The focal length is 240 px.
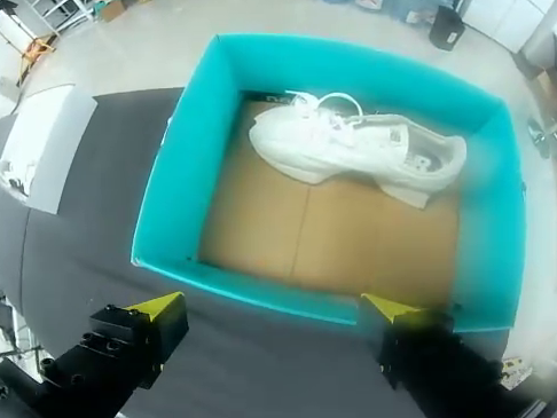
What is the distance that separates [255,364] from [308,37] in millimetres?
441

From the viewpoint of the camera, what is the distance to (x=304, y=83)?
0.311m

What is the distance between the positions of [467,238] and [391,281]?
137 millimetres

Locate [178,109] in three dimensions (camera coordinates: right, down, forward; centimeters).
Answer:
(-10.1, -10.1, 21.5)

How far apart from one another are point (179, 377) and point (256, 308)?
0.194 meters

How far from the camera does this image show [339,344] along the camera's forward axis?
30.1 centimetres

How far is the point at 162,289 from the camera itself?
13.31 inches

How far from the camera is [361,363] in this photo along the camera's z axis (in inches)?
11.48

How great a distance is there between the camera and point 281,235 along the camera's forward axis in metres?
0.332

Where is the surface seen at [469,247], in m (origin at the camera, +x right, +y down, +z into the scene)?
(0.278, 0.056, 0.268)

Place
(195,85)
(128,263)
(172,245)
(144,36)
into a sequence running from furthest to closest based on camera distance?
(144,36) > (128,263) > (172,245) > (195,85)

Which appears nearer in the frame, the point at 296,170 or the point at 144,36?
the point at 296,170

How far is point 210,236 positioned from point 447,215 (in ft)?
1.199

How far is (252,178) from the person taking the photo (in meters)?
0.349

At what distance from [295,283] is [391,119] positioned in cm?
24.3

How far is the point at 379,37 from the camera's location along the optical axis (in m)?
1.317

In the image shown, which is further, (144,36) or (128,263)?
(144,36)

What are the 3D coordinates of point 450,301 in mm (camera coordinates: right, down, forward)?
(266, 142, 282)

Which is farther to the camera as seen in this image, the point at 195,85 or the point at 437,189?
the point at 437,189

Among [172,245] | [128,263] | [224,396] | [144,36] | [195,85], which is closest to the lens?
[195,85]

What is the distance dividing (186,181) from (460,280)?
1.317 ft

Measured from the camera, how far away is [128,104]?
1.378 feet

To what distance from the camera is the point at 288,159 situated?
307 mm
